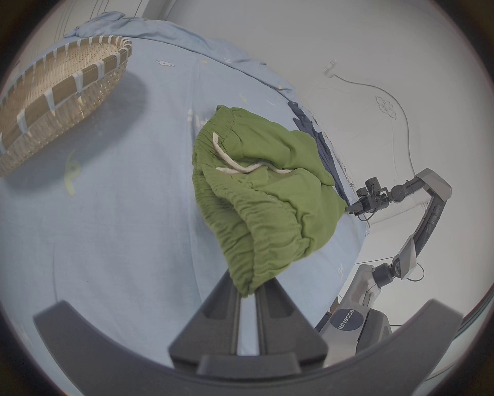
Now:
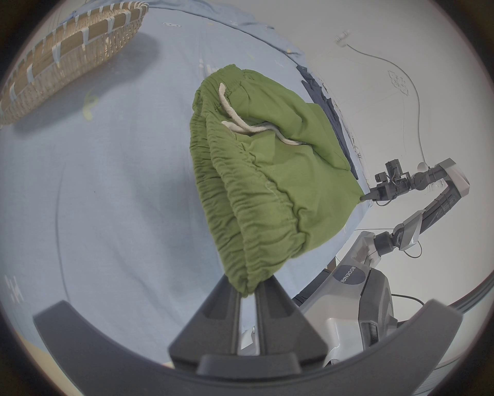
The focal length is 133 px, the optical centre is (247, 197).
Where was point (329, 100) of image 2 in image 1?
[320, 133]
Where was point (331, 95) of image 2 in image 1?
[322, 128]
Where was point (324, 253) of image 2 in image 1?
[321, 305]
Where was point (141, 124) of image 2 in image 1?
[125, 203]
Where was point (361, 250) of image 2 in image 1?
[360, 285]
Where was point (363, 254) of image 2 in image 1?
[363, 289]
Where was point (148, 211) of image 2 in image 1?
[142, 301]
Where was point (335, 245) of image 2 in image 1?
[332, 292]
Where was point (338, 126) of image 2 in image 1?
[330, 160]
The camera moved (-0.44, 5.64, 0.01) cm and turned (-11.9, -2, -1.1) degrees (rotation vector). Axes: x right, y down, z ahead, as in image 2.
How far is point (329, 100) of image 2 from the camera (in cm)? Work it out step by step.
Same point in image 1: (320, 133)
Lens distortion: too large to triangulate
Estimated depth: about 60.1 cm
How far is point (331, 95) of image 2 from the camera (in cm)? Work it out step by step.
Same point in image 1: (322, 128)
Lens distortion: too large to triangulate
Estimated depth: about 80.0 cm
